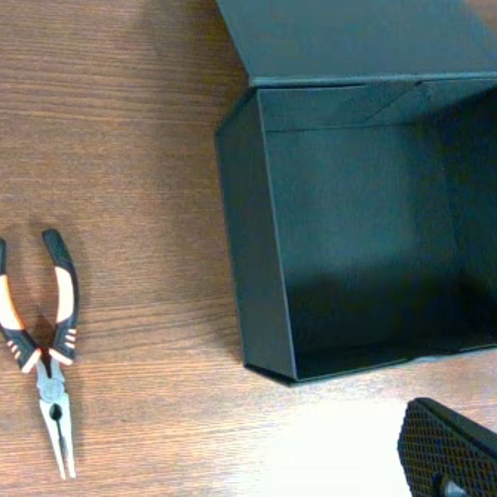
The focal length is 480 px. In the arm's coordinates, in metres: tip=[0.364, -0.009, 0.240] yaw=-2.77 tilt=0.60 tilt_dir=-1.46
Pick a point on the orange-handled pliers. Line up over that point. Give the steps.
Orange-handled pliers: pixel (55, 404)
Where the gripper would land: (113, 345)
Offset right in the image ≈ -0.037 m
Offset up in the image ≈ -0.038 m
Image right, in the arm's axes = (cos(yaw), sin(yaw)) = (cos(-2.77), sin(-2.77)) = (-0.932, -0.363)
Image up, in the arm's axes = (-sin(yaw), cos(yaw)) = (0.363, -0.932)
Move = offset right × image right + offset up × image up = -0.037 × (-0.932, -0.363) + (-0.038) × (0.363, -0.932) = (0.021, 0.049) m
Target = tip + move = (0.364, -0.009) + (0.021, 0.049) = (0.385, 0.040) m
Distance to move = √(0.021² + 0.049²) = 0.053 m
Lined up before moving (within 0.02 m)? 0.053 ≥ 0.02, so no
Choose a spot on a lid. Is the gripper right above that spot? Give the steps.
Lid: pixel (316, 34)
Where the gripper would land: (113, 345)
Offset right in the image ≈ 0.128 m
Offset up in the image ≈ 0.210 m
Image right, in the arm's axes = (cos(yaw), sin(yaw)) = (cos(-2.77), sin(-2.77)) = (-0.932, -0.363)
Image up, in the arm's axes = (-sin(yaw), cos(yaw)) = (0.363, -0.932)
Move = offset right × image right + offset up × image up = 0.128 × (-0.932, -0.363) + 0.210 × (0.363, -0.932) = (-0.043, -0.242) m
Target = tip + move = (0.364, -0.009) + (-0.043, -0.242) = (0.321, -0.251) m
Distance to move = √((-0.043)² + (-0.242)²) = 0.246 m
Lined up (within 0.02 m)? 0.246 ≥ 0.02, so no
